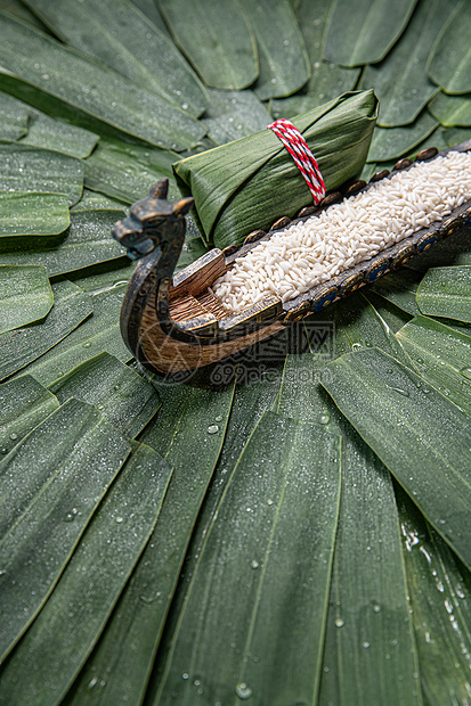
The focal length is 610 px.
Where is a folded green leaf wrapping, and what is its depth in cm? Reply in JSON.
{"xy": [271, 170], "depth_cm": 26.5}
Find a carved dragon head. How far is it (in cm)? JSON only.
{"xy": [152, 222], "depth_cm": 19.7}
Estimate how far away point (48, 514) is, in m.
0.200
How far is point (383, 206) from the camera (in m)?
0.260
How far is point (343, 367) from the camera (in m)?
0.236
